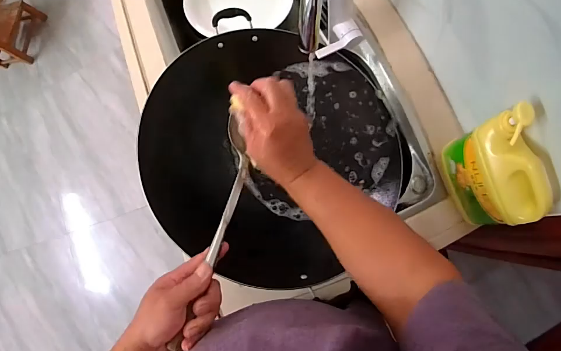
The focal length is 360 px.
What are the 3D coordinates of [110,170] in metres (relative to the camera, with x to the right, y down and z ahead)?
(-0.686, -0.008, 1.344)

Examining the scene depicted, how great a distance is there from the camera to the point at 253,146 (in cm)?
47.2

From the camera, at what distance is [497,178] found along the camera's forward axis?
0.406m

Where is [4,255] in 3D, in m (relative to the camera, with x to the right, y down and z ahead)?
(-1.438, 0.496, 1.485)

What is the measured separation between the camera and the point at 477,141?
0.428 m

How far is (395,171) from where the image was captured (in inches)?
25.07

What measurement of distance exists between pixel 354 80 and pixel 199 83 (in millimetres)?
296

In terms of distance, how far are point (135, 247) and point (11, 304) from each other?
91.0cm

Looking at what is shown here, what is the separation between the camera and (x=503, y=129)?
0.385 m

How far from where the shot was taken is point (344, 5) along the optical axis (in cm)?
53.5

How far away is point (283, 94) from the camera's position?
1.524 ft

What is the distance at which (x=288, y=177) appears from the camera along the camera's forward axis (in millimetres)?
463

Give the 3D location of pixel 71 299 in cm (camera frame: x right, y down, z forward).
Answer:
(-89.4, 59.2, 134.7)

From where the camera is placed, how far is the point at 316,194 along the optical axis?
1.511 feet
